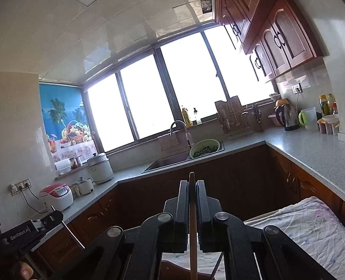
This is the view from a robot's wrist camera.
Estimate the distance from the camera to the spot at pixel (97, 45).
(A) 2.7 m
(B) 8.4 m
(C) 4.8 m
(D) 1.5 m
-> (D)
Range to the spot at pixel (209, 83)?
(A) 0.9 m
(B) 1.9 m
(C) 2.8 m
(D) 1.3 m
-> (B)
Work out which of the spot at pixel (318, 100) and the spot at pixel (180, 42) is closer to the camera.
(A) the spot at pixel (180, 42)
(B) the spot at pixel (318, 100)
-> (B)
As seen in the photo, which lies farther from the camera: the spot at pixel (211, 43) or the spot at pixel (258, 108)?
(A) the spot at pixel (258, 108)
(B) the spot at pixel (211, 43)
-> (B)
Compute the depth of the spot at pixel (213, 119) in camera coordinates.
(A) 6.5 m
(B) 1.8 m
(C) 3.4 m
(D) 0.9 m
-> (B)
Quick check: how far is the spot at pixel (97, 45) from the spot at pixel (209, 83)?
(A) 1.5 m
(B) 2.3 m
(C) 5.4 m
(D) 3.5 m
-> (A)
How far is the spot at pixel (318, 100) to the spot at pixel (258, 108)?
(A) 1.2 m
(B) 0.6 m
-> (B)
